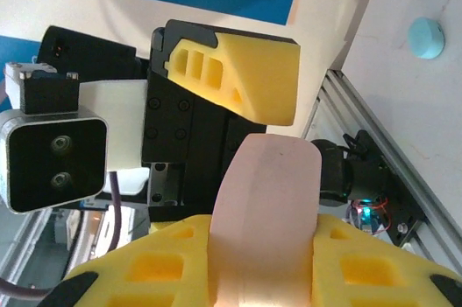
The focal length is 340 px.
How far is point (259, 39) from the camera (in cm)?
11.9
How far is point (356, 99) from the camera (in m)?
0.64
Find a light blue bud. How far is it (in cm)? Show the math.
Location: (426, 38)
Edges: (426, 17), (426, 59)
Apparent size = 59 − 17 = 42 px
True size ≈ 5.5 cm
Depth = focal length × true size / apparent size = 340 × 5.5 / 42 = 44.5 cm
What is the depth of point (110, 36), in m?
0.67
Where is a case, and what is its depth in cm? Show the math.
Location: (264, 225)
Edges: (210, 221), (315, 231)
Apparent size = √((315 − 210)² + (231 − 221)²) = 105 px
True size ≈ 2.5 cm
Depth = focal length × true size / apparent size = 340 × 2.5 / 105 = 8.1 cm
